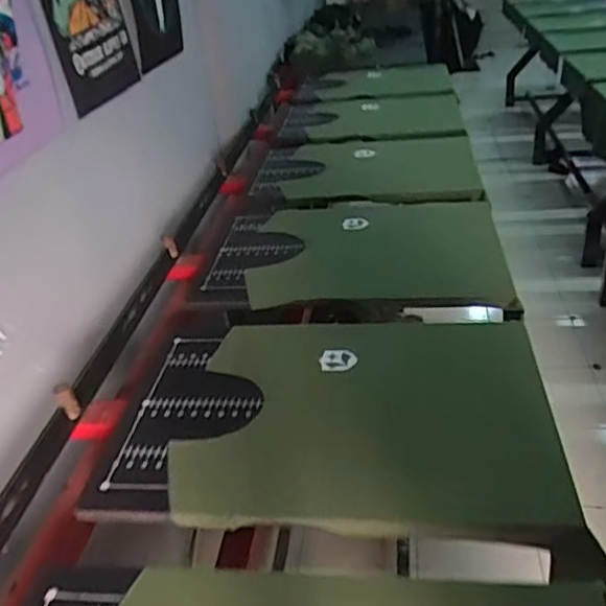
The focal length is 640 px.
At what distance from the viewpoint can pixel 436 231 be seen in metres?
1.33

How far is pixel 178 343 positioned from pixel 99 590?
0.43 meters

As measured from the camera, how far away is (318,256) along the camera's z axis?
4.254 ft

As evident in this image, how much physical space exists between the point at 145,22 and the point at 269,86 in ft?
3.12

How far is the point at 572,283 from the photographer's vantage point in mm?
2346

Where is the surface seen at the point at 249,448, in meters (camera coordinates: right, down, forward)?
(-0.070, 0.189, 0.827)

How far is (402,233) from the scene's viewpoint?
132.8cm

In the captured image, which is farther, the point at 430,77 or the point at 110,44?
the point at 430,77

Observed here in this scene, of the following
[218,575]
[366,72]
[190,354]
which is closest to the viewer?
[218,575]

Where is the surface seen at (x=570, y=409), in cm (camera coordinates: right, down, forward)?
(79.1, 31.3, 187.8)

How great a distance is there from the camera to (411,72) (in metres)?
2.19

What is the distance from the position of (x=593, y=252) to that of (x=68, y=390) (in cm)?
222.6

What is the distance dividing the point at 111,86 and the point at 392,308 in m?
0.68

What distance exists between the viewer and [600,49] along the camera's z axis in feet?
6.49

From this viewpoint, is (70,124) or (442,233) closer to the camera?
(70,124)

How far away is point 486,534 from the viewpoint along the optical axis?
0.70m

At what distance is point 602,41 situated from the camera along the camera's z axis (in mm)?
2000

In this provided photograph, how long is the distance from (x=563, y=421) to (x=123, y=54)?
1509mm

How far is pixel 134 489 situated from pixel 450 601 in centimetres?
39.4

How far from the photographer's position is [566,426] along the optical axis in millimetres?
1842

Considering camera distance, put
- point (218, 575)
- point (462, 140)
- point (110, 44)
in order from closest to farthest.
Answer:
point (218, 575), point (110, 44), point (462, 140)

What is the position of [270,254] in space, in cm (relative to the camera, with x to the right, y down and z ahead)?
(-6.5, -9.6, 125.3)
